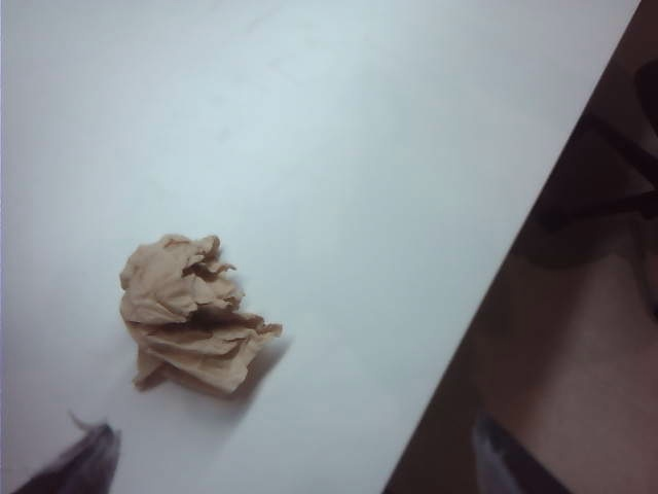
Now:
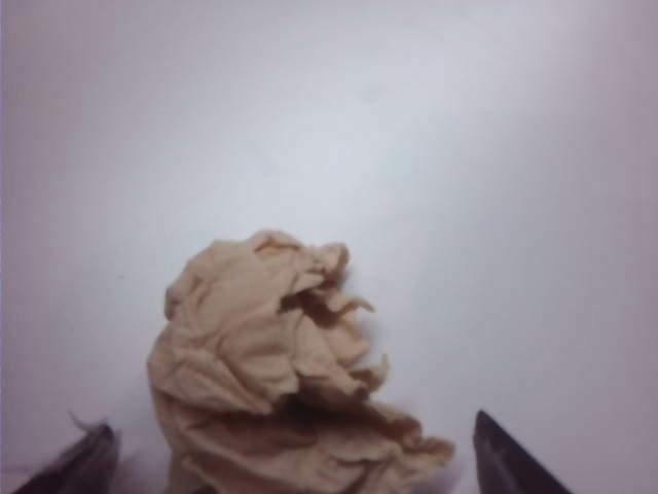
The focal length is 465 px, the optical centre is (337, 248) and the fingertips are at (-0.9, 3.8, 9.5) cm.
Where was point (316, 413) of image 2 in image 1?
[210, 323]
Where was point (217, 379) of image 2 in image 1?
[157, 310]
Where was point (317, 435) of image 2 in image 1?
[212, 332]
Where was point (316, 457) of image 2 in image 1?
[212, 340]
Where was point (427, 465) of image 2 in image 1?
[268, 336]
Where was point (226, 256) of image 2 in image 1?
[149, 253]
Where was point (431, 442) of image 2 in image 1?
[269, 326]
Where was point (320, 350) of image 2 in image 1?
[207, 291]
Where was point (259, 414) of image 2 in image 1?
[180, 322]
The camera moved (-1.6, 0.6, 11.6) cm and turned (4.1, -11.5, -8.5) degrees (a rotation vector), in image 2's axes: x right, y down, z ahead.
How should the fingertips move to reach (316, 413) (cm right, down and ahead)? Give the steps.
Match in image 1: (210, 323)
Lens distortion: small
With the camera's turn undone = (210, 323) rotated by (-4.1, 11.5, 8.5) degrees = (293, 342)
Shift in y = 342 - 413 = -71 px
Pixels from centre = 342 - 248 = 94 px
Depth = (focal length * move down - pixels from centre * move ahead) / shift = (465 * 0.6 - 94 * 11.6) / (-71) = (279 - 1090.4) / (-71) = -811.4 / (-71) = 11.4 cm
Right of the camera = (x - centre x) * depth / focal length = (316 - 337) * 11.4 / 465 = -0.5 cm
Down from the camera = (y - centre y) * depth / focal length = (413 - 248) * 11.4 / 465 = 4.0 cm
Offset = (right, down, depth) - fingertips = (-0.5, 4.0, 11.4) - (-0.9, 3.8, 9.5) = (0.4, 0.2, 1.9) cm
Between the fingers? no
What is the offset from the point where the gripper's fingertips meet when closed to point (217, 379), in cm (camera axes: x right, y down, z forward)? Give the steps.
Match in image 1: (157, 310)
Lens distortion: small
With the camera's turn undone = (157, 310) rotated by (-4.1, 11.5, 8.5) degrees = (247, 320)
Shift in y = 320 - 379 = -59 px
Pixels from centre = 320 - 248 = 72 px
Depth = (focal length * move down - pixels from centre * move ahead) / shift = (465 * 0.6 - 72 * 11.6) / (-59) = (279 - 835.2) / (-59) = -556.2 / (-59) = 9.4 cm
Right of the camera = (x - centre x) * depth / focal length = (217 - 337) * 9.4 / 465 = -2.4 cm
Down from the camera = (y - centre y) * depth / focal length = (379 - 248) * 9.4 / 465 = 2.6 cm
Offset = (right, down, depth) - fingertips = (-2.4, 2.6, 9.4) - (-0.9, 3.8, 9.5) = (-1.5, -1.2, -0.1) cm
Between the fingers? maybe
